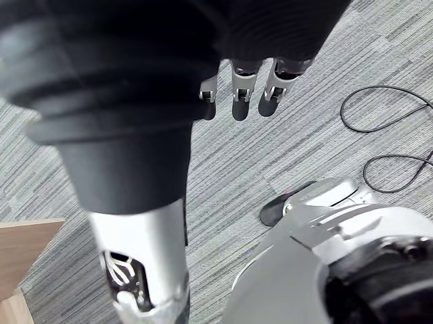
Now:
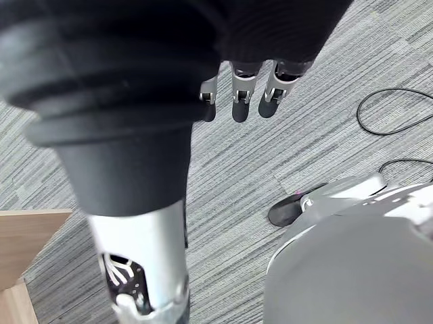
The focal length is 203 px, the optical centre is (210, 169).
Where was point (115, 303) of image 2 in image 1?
on the gripper
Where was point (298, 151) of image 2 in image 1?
[285, 151]
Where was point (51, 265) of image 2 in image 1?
[48, 274]
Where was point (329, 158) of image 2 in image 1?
[315, 157]
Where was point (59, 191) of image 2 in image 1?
[52, 200]
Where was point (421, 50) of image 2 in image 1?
[401, 47]
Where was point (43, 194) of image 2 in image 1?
[36, 204]
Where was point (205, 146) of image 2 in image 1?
[195, 150]
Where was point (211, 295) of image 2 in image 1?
[207, 296]
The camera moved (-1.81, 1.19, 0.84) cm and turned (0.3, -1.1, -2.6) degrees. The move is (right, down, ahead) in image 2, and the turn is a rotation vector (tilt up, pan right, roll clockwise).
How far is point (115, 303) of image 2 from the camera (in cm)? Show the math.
Same point in image 1: it moves with the camera, so can't triangulate
Estimated depth ≈ 5.9 cm
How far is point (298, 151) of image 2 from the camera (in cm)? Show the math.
Same point in image 1: (285, 151)
Lens distortion: small
Corrected for the turn = (285, 151) rotated by (-0.3, 1.1, 2.6) degrees = (290, 155)
Disparity in x = 290 − 298 = -8 px, too small to triangulate
Estimated depth ≈ 56.6 cm
